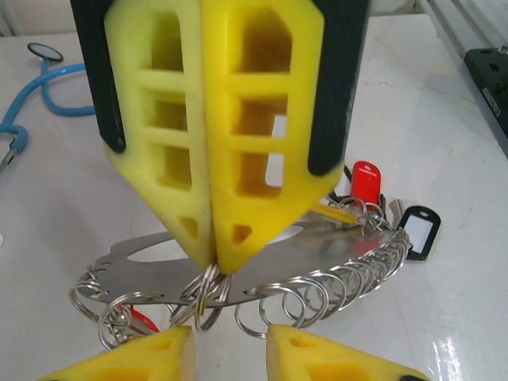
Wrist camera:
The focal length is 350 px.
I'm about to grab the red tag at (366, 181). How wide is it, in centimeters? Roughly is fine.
That'd be about 2 cm.
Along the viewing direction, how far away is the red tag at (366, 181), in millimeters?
Its depth is about 244 mm.
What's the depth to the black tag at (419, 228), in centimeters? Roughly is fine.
Approximately 22 cm.
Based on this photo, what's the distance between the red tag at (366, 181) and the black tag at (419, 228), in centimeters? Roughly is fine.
Estimated: 5 cm.
